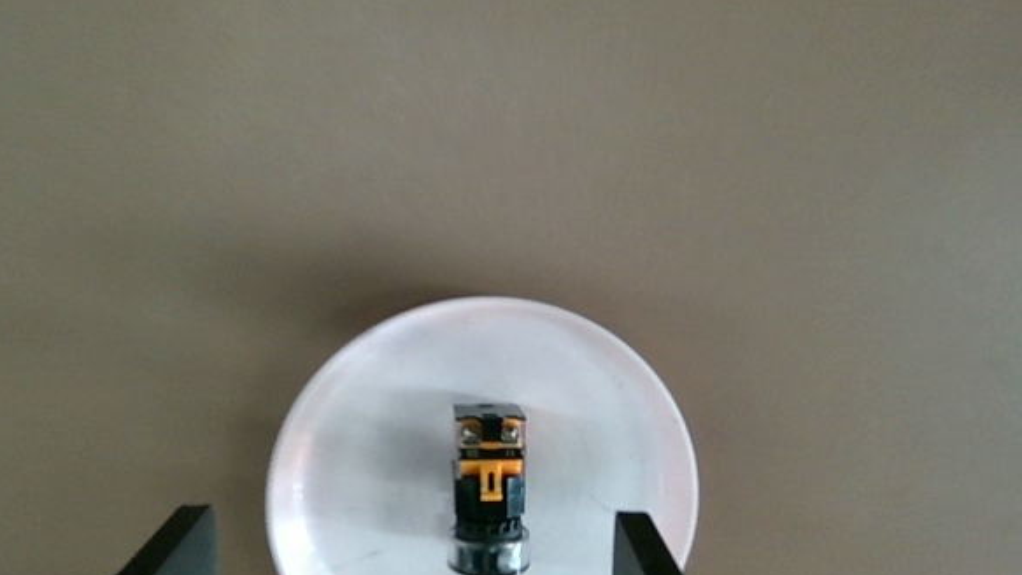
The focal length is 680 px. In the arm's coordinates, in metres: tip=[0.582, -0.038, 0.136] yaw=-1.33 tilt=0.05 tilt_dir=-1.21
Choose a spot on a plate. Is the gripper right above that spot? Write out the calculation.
Plate: pixel (356, 560)
Where the gripper would land: (424, 383)
Error right in the picture ≈ -0.032 m
Error up in the picture ≈ -0.083 m
Picture right, in the arm's axes = (cos(yaw), sin(yaw)) = (cos(-1.33), sin(-1.33)) = (0.238, -0.971)
Picture up, in the arm's axes = (-sin(yaw), cos(yaw)) = (0.971, 0.238)
Move = error right × picture right + error up × picture up = -0.032 × (0.238, -0.971) + (-0.083) × (0.971, 0.238) = (-0.088, 0.011) m
New position = tip + move = (0.582, -0.038) + (-0.088, 0.011) = (0.494, -0.027) m
Length of the move = √((-0.088)² + 0.011²) = 0.089 m
Lined up (within 0.02 m)? 0.089 ≥ 0.02, so no
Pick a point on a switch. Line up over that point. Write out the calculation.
Switch: pixel (489, 488)
Where the gripper would land: (424, 383)
Error right in the picture ≈ 0.026 m
Error up in the picture ≈ -0.035 m
Picture right, in the arm's axes = (cos(yaw), sin(yaw)) = (cos(-1.33), sin(-1.33)) = (0.238, -0.971)
Picture up, in the arm's axes = (-sin(yaw), cos(yaw)) = (0.971, 0.238)
Move = error right × picture right + error up × picture up = 0.026 × (0.238, -0.971) + (-0.035) × (0.971, 0.238) = (-0.028, -0.034) m
New position = tip + move = (0.582, -0.038) + (-0.028, -0.034) = (0.554, -0.072) m
Length of the move = √((-0.028)² + (-0.034)²) = 0.044 m
Already lined up (within 0.02 m)? 0.044 ≥ 0.02, so no
